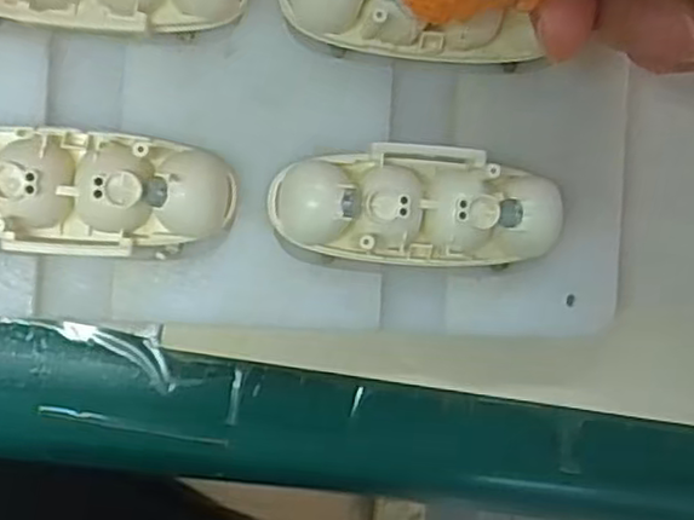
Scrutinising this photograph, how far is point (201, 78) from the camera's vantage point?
0.583ft

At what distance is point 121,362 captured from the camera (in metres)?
0.197

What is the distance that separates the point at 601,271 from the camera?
0.192 metres

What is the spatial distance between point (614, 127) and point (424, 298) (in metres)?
0.060

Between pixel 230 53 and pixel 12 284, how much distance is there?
6.7 cm

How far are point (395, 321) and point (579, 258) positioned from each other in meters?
0.046

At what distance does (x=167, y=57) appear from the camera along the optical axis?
0.176 m

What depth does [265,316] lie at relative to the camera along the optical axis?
18.2 cm

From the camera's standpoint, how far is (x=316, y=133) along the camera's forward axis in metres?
0.183

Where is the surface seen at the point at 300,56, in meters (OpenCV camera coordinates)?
(-0.010, -0.045, 0.183)

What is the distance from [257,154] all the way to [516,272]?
6.5 centimetres

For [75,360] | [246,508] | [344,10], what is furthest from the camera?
[246,508]

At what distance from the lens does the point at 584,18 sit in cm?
15.2

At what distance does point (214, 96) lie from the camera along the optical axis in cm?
17.9

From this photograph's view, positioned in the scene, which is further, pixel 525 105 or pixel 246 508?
pixel 246 508

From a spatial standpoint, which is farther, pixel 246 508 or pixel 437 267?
pixel 246 508

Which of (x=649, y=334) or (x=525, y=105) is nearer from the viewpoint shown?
(x=525, y=105)

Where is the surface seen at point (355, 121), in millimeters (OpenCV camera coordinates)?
(2, -31, 184)

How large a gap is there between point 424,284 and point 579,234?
0.126ft

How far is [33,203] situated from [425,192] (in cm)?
8.0

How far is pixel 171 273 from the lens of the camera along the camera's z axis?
17.8 centimetres

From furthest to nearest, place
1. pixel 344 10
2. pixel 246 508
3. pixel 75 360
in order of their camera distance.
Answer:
pixel 246 508 → pixel 75 360 → pixel 344 10

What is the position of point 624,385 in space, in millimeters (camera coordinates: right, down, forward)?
(72, 32, 213)
